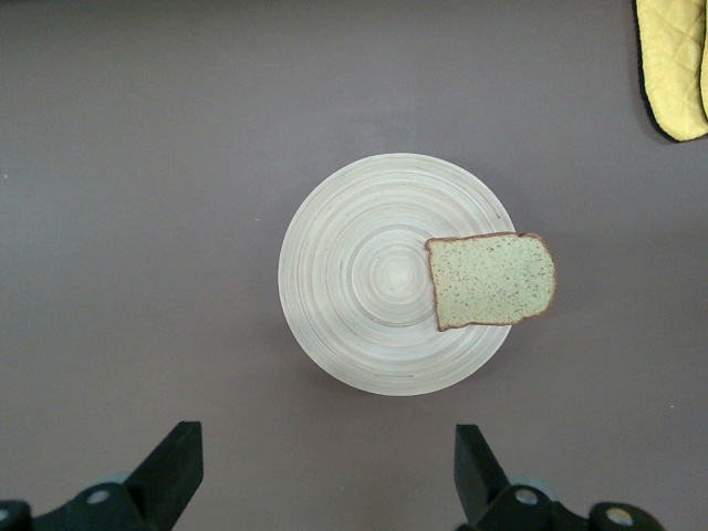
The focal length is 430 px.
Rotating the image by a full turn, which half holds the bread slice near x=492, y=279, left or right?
Right.

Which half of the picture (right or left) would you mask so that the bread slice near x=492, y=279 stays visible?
Left.

